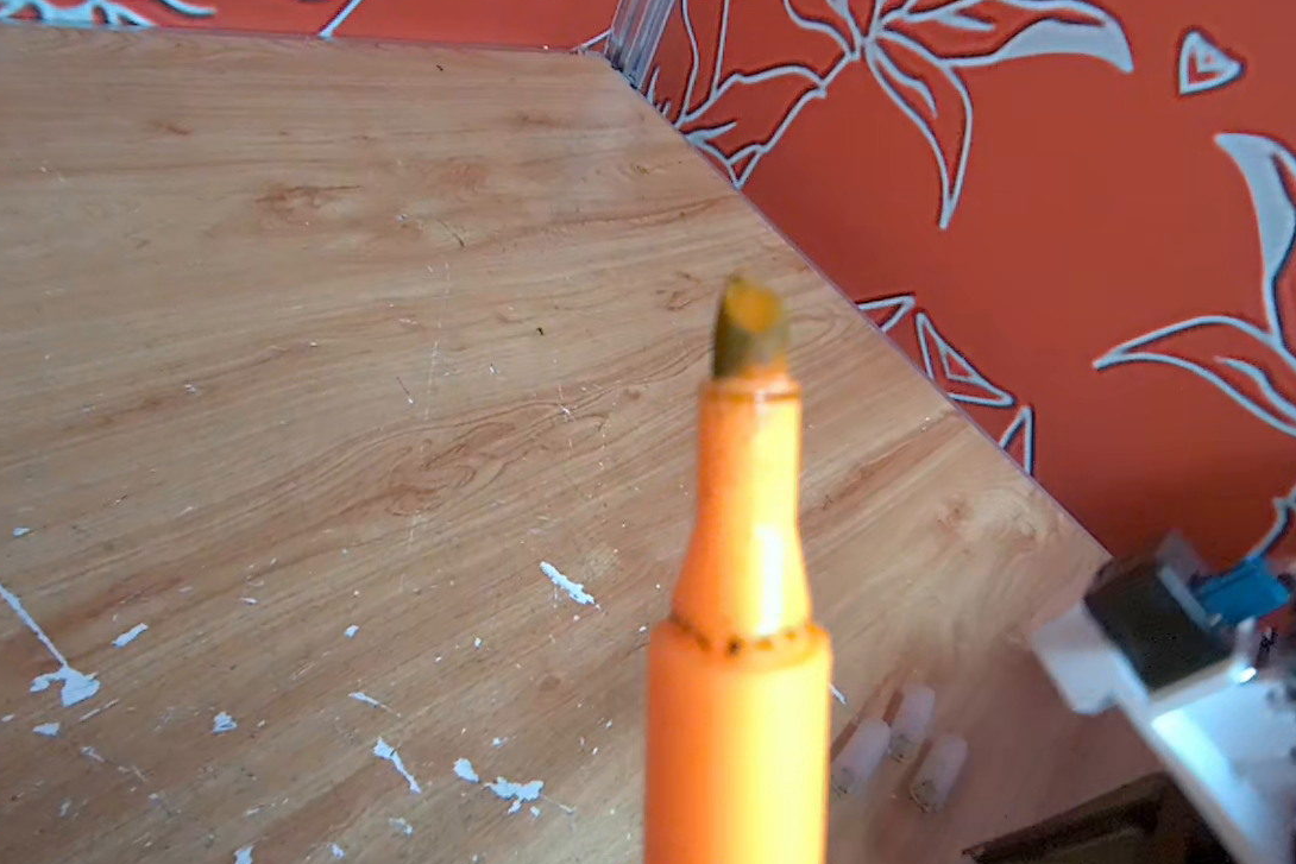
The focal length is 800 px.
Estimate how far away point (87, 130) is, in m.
0.405
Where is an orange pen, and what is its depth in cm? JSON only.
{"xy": [740, 650], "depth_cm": 6.4}
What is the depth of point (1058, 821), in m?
0.282
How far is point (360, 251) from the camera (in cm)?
43.8
